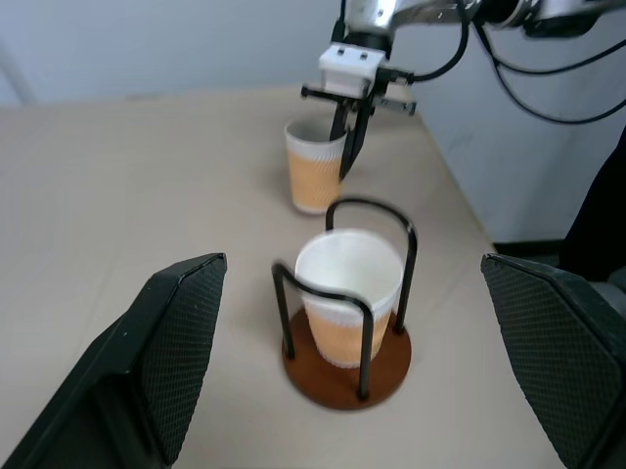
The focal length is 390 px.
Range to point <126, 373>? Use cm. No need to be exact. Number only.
6

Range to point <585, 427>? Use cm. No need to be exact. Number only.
7

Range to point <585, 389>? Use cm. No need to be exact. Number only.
7

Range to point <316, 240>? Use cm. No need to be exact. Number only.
28

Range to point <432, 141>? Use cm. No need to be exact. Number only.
53

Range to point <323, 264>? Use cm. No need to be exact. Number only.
28

